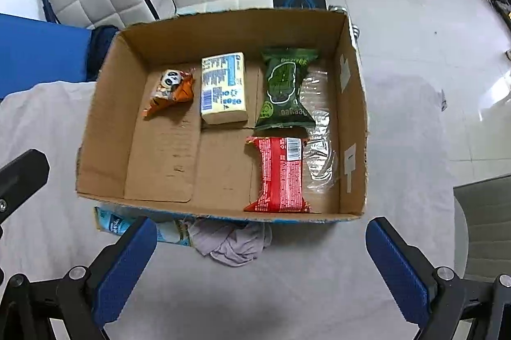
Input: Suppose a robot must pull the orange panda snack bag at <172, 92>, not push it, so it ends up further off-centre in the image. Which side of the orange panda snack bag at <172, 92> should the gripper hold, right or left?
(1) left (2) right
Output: 1
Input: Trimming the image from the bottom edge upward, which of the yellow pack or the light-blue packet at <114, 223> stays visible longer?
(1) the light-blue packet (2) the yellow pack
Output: 2
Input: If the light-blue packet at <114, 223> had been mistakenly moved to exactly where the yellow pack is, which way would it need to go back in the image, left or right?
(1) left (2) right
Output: 1
